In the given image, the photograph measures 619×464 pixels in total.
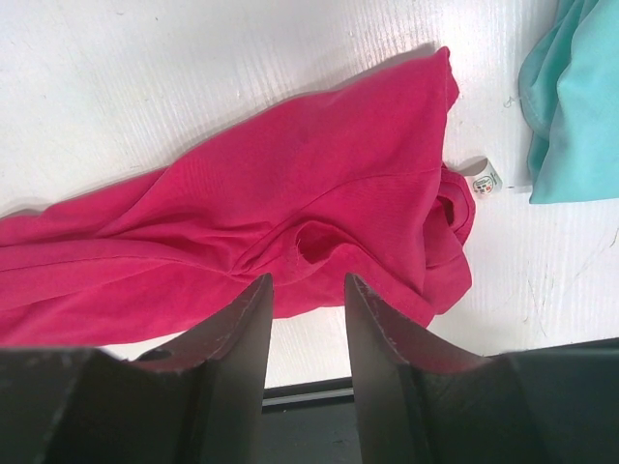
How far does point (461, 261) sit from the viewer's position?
297 millimetres

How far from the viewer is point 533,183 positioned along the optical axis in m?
0.285

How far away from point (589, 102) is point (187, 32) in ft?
0.854

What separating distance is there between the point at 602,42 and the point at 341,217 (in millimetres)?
181

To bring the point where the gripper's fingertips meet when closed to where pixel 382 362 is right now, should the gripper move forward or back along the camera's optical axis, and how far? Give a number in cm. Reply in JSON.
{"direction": "back", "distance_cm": 7.6}

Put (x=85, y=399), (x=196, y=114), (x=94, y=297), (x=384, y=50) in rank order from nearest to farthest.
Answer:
(x=85, y=399)
(x=384, y=50)
(x=196, y=114)
(x=94, y=297)

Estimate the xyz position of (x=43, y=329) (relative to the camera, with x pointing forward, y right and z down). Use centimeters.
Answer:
(37.1, -26.6, 9.2)

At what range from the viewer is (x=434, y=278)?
0.982 ft

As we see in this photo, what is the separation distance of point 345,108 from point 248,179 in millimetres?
84

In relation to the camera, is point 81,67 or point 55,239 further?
point 55,239

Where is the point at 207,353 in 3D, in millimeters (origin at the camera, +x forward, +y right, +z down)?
(73, -20, 23)

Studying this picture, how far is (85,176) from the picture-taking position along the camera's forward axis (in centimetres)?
30.5

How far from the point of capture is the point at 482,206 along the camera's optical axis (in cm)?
30.3

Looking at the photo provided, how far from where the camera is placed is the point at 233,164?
269mm

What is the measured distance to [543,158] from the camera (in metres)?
0.272

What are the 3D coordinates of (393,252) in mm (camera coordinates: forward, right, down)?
(284, 62, 12)

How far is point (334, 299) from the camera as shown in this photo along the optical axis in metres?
0.332

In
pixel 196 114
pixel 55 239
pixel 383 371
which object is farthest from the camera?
pixel 55 239

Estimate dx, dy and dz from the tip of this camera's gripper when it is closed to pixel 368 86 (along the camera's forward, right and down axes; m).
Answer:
(0.087, 0.038, -0.112)

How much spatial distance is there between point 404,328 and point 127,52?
0.271m

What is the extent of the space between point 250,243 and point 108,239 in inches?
4.69

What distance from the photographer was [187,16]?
24.7cm

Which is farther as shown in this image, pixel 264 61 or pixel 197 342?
pixel 264 61

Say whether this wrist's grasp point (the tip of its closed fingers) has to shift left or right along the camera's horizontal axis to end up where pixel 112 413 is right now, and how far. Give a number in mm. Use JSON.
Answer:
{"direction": "left", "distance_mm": 19}

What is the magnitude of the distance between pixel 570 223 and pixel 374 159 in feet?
0.606

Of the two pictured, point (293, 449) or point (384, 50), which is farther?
point (293, 449)

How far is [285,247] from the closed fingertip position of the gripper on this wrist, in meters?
0.133
